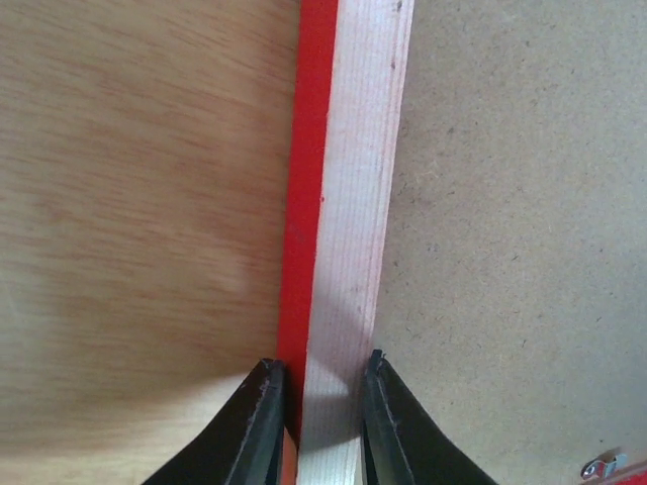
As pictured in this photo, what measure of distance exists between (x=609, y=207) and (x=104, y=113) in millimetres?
157

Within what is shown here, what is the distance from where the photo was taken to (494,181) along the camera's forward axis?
0.115 m

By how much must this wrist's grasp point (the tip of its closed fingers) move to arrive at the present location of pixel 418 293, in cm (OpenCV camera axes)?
(2.8, -1.8, 1.9)

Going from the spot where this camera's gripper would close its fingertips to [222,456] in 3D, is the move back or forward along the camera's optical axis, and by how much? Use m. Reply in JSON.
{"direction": "back", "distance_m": 0.040}

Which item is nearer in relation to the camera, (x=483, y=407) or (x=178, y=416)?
(x=178, y=416)

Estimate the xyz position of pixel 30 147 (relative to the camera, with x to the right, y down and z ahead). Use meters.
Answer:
(-0.055, -0.017, 0.074)

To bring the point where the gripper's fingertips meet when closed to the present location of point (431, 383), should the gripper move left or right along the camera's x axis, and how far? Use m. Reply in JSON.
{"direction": "right", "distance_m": 0.035}

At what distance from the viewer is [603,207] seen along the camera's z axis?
0.137 m

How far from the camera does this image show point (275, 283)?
0.329 ft

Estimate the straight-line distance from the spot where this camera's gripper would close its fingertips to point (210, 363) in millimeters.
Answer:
28

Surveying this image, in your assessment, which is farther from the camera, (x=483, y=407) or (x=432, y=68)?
(x=483, y=407)

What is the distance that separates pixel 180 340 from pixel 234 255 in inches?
0.95

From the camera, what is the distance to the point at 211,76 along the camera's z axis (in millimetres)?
83

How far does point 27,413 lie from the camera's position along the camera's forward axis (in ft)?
0.278

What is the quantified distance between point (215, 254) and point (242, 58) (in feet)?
0.144

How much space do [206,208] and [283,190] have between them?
0.060 ft

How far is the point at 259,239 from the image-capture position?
9.6 cm

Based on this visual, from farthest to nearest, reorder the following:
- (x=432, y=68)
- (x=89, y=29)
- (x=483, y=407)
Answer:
(x=483, y=407) > (x=432, y=68) > (x=89, y=29)

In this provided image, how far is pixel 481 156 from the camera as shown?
111 millimetres

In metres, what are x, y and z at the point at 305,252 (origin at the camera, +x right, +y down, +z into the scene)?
(-0.003, 0.003, 0.083)

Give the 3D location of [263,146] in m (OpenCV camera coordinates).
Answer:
(-0.013, -0.021, 0.091)

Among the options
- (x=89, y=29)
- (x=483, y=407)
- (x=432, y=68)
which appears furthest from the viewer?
(x=483, y=407)

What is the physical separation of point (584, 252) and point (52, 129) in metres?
0.161

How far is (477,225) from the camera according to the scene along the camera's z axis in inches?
4.59

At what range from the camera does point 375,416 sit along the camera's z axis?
0.073 m

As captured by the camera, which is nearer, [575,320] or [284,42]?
[284,42]

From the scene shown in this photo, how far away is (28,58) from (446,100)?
91mm
